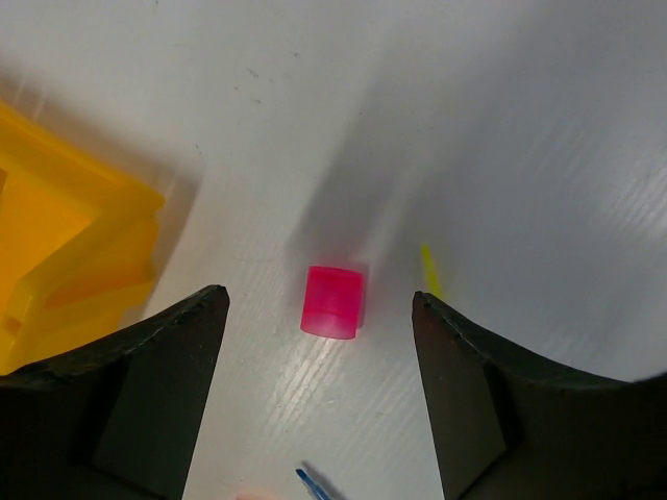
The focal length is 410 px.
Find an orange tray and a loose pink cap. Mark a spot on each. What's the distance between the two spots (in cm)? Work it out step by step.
Orange tray: pixel (63, 251), depth ~ 15.7 cm
Loose pink cap: pixel (331, 302), depth ~ 18.7 cm
Offset in the image plane ~ 10.7 cm
Depth offset = 18.7 - 15.7 = 3.0 cm
Straight-line distance = sqrt(offset in the image plane**2 + depth offset**2) = sqrt(10.7**2 + 3.0**2) = 11.1 cm
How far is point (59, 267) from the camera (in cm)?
15.4
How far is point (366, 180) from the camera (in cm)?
19.1
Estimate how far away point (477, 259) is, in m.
0.184
